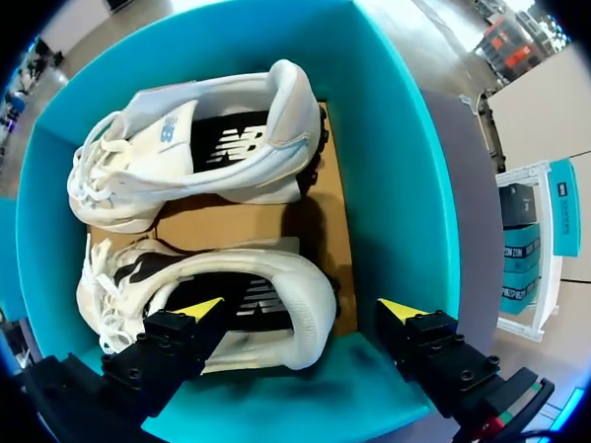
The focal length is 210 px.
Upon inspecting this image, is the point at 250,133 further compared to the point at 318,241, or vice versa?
the point at 318,241

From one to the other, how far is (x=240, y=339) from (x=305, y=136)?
5.81 inches

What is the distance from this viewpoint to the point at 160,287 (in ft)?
0.32

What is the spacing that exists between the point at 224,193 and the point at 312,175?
8.3cm

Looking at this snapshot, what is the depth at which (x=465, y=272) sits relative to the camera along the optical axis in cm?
22.1

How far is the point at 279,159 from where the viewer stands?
11.7 centimetres

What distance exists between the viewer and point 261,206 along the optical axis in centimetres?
20.3

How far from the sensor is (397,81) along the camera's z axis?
8.5 centimetres

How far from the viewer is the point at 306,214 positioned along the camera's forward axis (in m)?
0.21

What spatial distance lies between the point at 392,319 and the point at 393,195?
0.07m

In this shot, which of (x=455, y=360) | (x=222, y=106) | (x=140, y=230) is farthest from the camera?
(x=140, y=230)

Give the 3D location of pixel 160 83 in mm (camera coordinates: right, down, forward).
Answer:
(-132, -135, 136)

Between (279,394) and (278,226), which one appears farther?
(278,226)

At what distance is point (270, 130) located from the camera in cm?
9.9

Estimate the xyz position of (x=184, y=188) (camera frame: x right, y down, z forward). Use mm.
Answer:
(-66, -20, 110)

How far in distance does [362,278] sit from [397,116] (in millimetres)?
142

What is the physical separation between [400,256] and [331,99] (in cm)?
17.7

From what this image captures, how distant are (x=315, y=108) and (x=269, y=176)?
51mm

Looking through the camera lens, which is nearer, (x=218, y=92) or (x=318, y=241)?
(x=218, y=92)

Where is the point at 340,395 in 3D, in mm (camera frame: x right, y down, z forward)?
(31, 123, 106)

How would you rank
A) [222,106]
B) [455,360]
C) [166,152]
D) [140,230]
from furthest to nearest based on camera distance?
[140,230], [222,106], [166,152], [455,360]

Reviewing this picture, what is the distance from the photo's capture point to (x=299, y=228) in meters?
0.20

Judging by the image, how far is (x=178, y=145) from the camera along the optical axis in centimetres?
10.9
